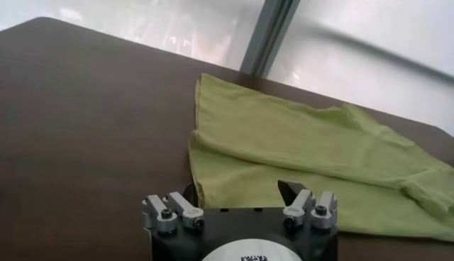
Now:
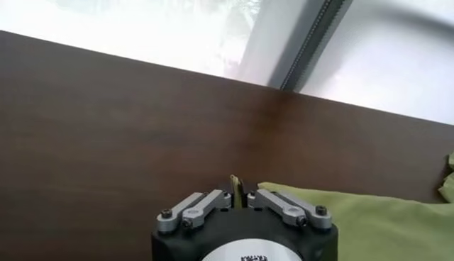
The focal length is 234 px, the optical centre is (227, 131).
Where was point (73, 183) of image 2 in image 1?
[108, 91]
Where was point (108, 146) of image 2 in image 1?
[125, 82]
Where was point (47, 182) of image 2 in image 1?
[95, 89]
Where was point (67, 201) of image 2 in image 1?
[105, 96]
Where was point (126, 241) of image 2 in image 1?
[134, 113]
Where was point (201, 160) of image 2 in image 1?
[176, 94]
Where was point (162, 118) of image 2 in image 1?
[156, 76]
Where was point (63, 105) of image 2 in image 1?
[100, 64]
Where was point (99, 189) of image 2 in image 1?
[121, 95]
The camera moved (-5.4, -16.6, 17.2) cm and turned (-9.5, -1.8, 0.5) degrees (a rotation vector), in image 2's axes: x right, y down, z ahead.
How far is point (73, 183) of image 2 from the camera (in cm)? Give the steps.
In image 1: (108, 91)
Lens distortion: small
Without the rotation = (108, 91) rotated by (9.5, 1.8, -0.5) degrees = (112, 52)
Parallax in y = 52 - 183 = -131 px
Pixels from centre = 52 - 131 = -79 px
Depth = (focal length · move down - pixels from centre · move ahead) / parallax = (234 · (-16.6) - (-79) · 17.2) / (-131) = (-3884.4 - (-1358.8)) / (-131) = -2525.6 / (-131) = 19.3 cm
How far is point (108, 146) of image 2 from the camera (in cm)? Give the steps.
In image 1: (125, 82)
Lens distortion: small
Without the rotation = (125, 82) rotated by (9.5, 1.8, -0.5) degrees = (128, 42)
Parallax in y = 42 - 146 = -104 px
Pixels from centre = 42 - 131 = -89 px
Depth = (focal length · move down - pixels from centre · move ahead) / parallax = (234 · (-16.6) - (-89) · 17.2) / (-104) = (-3884.4 - (-1530.8)) / (-104) = -2353.6 / (-104) = 22.6 cm
